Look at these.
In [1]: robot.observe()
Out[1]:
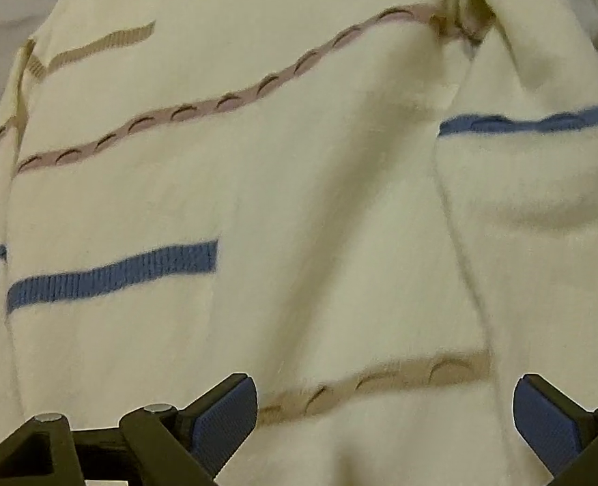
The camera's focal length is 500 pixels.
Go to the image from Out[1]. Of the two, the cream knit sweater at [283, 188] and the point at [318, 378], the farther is the cream knit sweater at [283, 188].
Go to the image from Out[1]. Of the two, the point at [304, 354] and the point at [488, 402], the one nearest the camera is the point at [488, 402].
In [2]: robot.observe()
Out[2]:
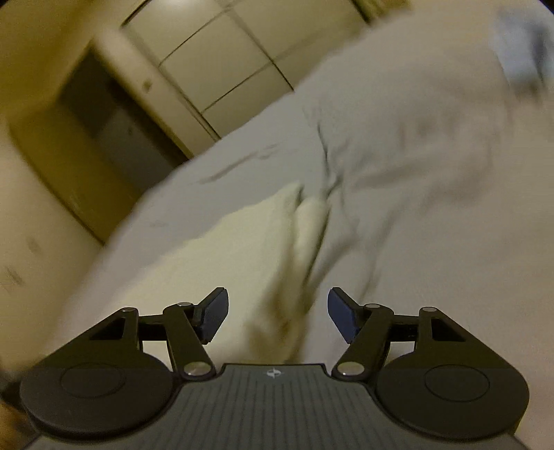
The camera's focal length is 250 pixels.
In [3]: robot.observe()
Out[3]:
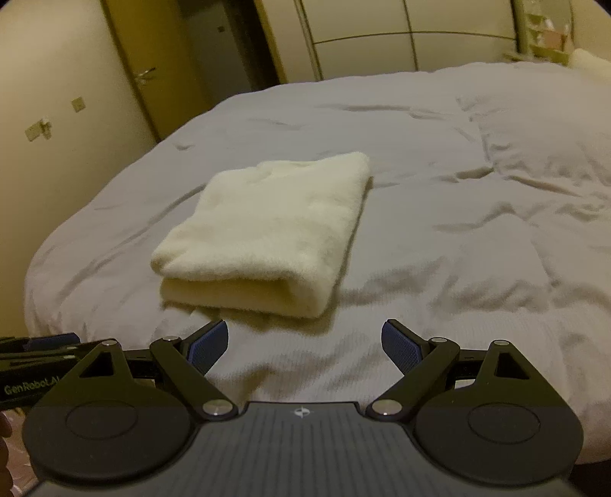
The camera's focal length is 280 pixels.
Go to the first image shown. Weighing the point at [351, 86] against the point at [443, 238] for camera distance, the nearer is the point at [443, 238].
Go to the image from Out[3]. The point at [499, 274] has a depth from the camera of two hundred forty-five millimetres.
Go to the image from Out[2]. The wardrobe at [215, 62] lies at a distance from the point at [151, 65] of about five hundred fifty-one millimetres.
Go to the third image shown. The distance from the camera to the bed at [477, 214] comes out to three hundred fourteen millimetres.
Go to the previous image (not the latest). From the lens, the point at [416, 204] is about two hundred twenty-one millimetres away.
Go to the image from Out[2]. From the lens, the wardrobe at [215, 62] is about one thousand five hundred thirty millimetres away.
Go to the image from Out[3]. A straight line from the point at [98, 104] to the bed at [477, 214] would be one thousand nine hundred thirty-one millimetres long.
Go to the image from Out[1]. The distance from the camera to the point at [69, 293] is three hundred twenty-five millimetres.
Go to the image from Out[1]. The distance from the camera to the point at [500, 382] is two hundred fourteen millimetres.
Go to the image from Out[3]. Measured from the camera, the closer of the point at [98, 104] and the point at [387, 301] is the point at [387, 301].
